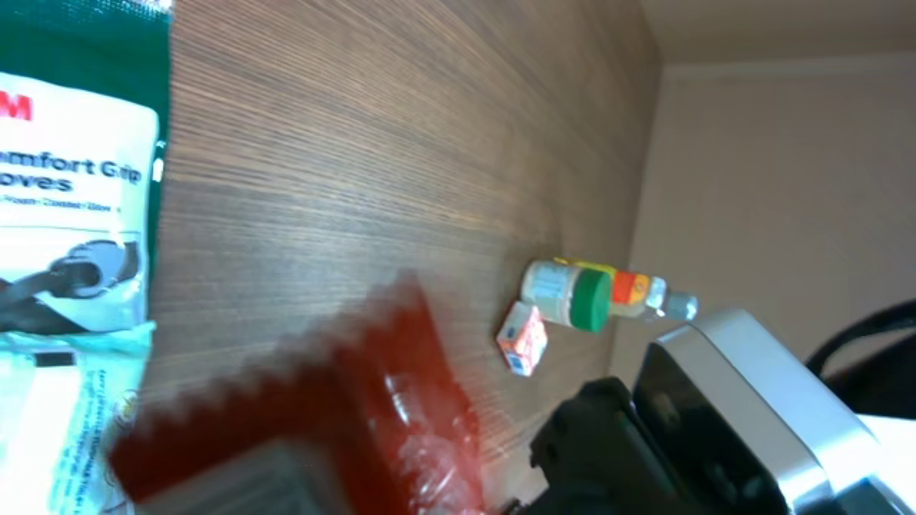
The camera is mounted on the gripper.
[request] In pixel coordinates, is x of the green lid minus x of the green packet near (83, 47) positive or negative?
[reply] positive
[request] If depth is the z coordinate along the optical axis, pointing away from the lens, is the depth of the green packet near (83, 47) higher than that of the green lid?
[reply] no
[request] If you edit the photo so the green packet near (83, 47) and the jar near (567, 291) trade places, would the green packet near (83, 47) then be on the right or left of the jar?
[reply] right
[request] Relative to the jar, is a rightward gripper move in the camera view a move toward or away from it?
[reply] toward
